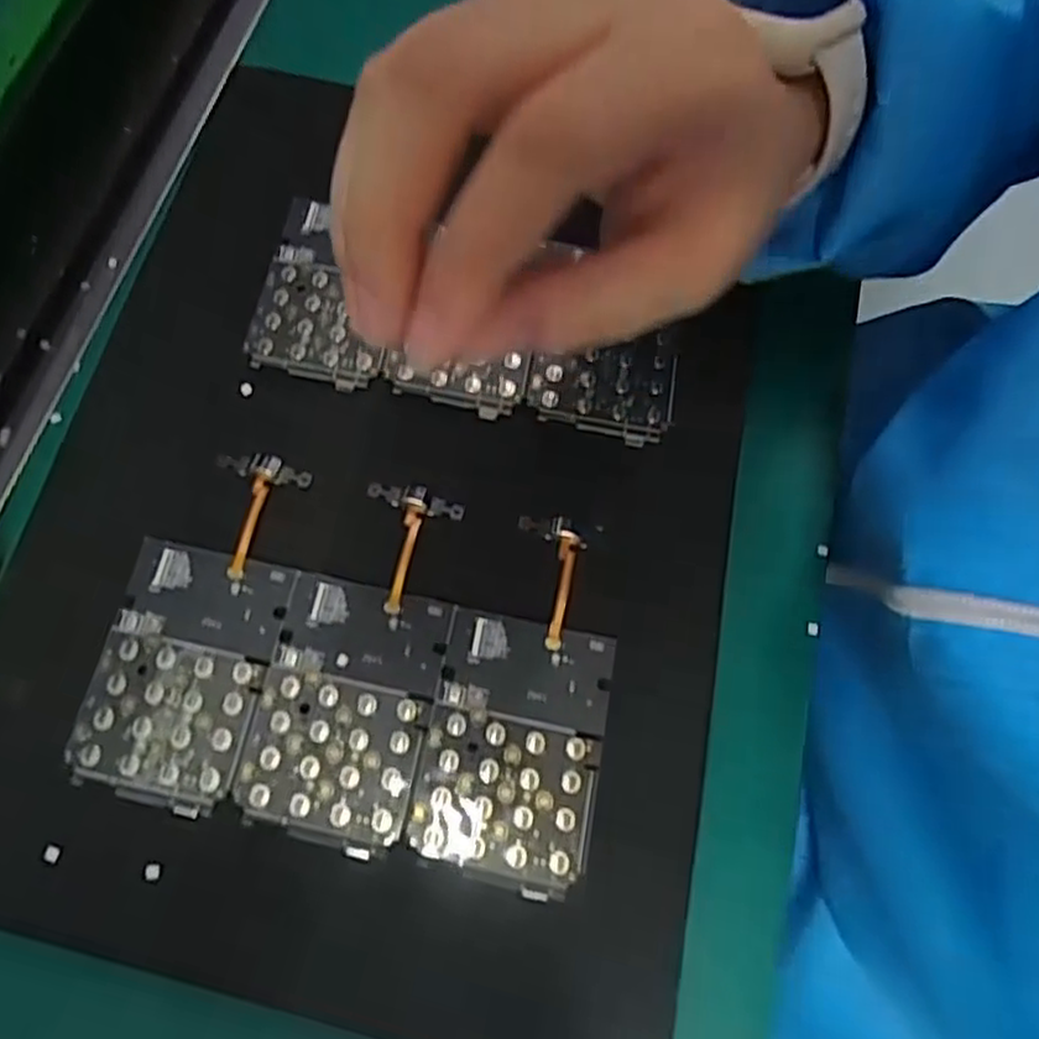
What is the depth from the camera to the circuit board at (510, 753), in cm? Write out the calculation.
Edges: (536, 623), (489, 880)
Physical size parallel to the image plane ≈ 8.5 cm
Apparent size = sqrt((536 - 489)^2 + (880 - 623)^2) = 261 px
Focal length ≈ 820 px
Distance = focal length * physical size / apparent size = 820 * 8.5 / 261 = 26.7 cm
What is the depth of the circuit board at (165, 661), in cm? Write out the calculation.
Edges: (217, 552), (138, 801)
Physical size parallel to the image plane ≈ 8.5 cm
Apparent size = sqrt((217 - 138)^2 + (801 - 552)^2) = 261 px
Distance = focal length * physical size / apparent size = 820 * 8.5 / 261 = 26.7 cm
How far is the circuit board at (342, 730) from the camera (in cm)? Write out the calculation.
Edges: (369, 587), (310, 837)
Physical size parallel to the image plane ≈ 8.4 cm
Apparent size = sqrt((369 - 310)^2 + (837 - 587)^2) = 257 px
Distance = focal length * physical size / apparent size = 820 * 8.4 / 257 = 26.8 cm
